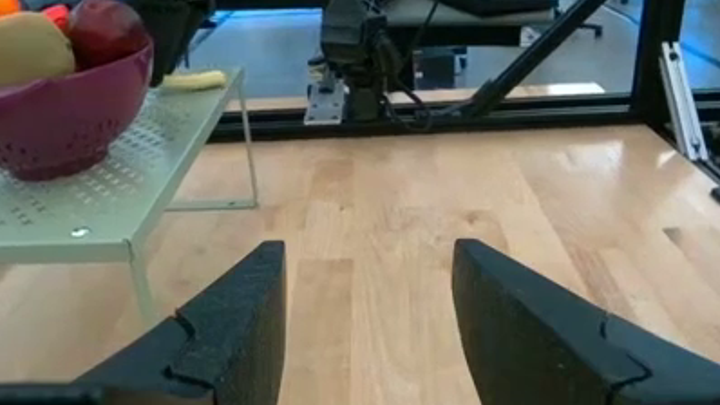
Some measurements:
**Question:** Is the dark red colander bowl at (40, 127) leftwards compared to the claw?
**Answer:** Yes.

**Question:** Horizontal alignment with the tan oval fruit at (8, 53) requires moving which way, left or right?
**Answer:** Left.

**Question:** How far must the jaws travel forward to reach the level of the tan oval fruit at (8, 53) in centimetres?
**Answer:** 20.4 cm.

**Question:** how much further forward from fingertips to the dark red colander bowl
In centimetres, please.
**Answer:** 20.6 cm.

**Question:** How far is the tan oval fruit at (8, 53) displaced vertically from the end effector's aim, in the end effector frame in centimetres?
**Answer:** 0.3 cm up.

